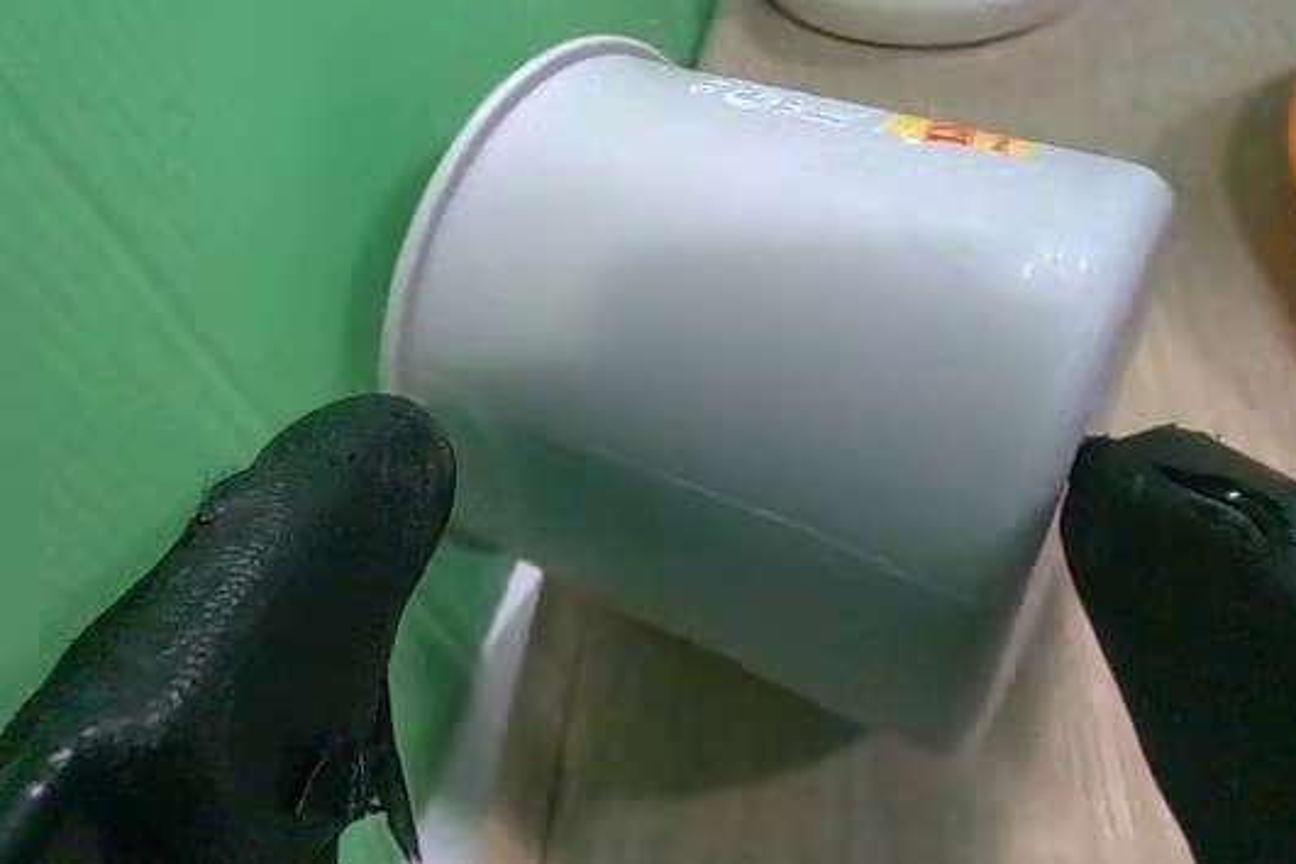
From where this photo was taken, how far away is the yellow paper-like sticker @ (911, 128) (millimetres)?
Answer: 119 millimetres
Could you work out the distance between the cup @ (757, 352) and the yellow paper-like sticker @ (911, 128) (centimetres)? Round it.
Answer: 4 centimetres
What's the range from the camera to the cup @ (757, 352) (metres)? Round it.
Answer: 0.11 metres
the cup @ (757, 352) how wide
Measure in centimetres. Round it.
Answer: 8 centimetres
